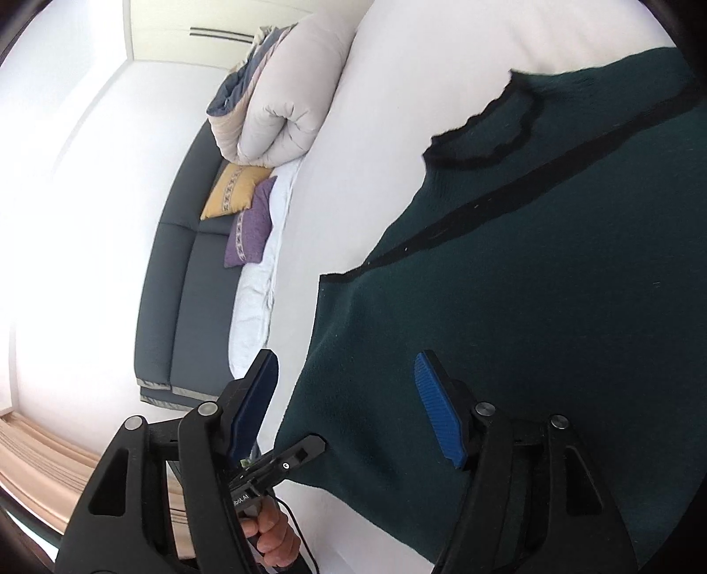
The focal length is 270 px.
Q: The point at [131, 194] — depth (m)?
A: approximately 1.31 m
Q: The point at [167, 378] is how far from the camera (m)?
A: approximately 1.15 m
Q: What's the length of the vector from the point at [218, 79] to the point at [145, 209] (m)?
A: approximately 1.26 m
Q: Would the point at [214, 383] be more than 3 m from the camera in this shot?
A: no
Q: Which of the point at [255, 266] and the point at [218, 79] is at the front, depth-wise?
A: the point at [255, 266]
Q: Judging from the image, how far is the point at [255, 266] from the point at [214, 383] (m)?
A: approximately 0.70 m
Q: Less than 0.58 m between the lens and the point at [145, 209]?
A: no
